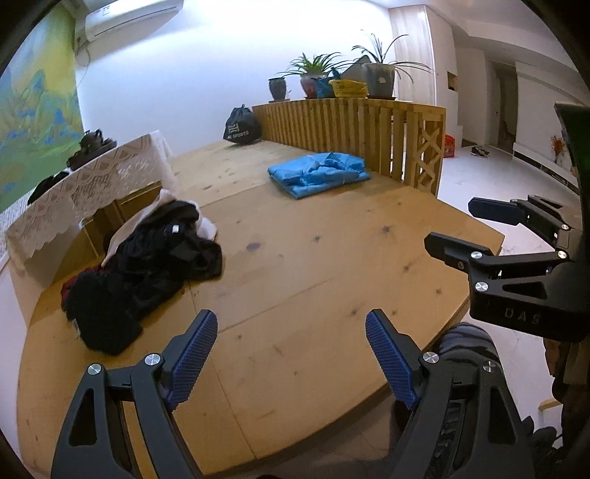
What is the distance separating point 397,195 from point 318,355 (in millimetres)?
534

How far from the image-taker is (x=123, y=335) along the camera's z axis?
0.998ft

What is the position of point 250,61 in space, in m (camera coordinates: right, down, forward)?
(-0.393, -1.731, 1.522)

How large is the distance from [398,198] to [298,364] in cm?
53.7

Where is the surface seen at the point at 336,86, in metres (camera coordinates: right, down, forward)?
(0.191, -0.714, 0.791)

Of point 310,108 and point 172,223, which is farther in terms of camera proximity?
point 310,108

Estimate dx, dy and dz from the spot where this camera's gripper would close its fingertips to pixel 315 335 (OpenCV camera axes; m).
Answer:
(0.034, 0.094, 0.183)

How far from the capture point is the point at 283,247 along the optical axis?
487 mm

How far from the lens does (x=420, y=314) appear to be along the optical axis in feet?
1.007

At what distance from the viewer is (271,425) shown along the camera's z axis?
21.1 cm

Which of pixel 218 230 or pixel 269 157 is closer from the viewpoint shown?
pixel 218 230

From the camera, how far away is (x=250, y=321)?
345 millimetres

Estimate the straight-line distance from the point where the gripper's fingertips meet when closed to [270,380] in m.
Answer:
0.197

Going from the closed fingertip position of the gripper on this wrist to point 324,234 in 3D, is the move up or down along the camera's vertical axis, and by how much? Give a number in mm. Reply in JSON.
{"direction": "up", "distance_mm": 65}

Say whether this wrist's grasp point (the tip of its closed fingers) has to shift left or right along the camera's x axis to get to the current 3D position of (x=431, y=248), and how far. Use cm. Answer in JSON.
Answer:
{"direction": "right", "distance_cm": 10.1}

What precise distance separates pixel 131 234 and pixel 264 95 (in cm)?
194.7

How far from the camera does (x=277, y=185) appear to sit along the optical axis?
0.772m

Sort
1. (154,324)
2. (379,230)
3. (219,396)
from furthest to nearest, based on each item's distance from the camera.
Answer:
(379,230) → (154,324) → (219,396)

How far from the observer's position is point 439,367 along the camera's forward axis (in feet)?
0.215

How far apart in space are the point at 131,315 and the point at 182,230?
0.734 feet

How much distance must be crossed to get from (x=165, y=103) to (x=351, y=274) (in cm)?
202.6

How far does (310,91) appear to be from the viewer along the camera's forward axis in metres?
0.993

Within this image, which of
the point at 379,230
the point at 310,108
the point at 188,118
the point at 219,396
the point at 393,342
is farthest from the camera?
the point at 188,118

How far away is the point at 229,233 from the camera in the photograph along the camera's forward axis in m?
0.561

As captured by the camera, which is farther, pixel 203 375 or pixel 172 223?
pixel 172 223

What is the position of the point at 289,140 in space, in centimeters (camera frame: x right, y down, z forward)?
(-2.0, -66.6, 127.6)

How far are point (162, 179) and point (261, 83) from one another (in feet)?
5.751
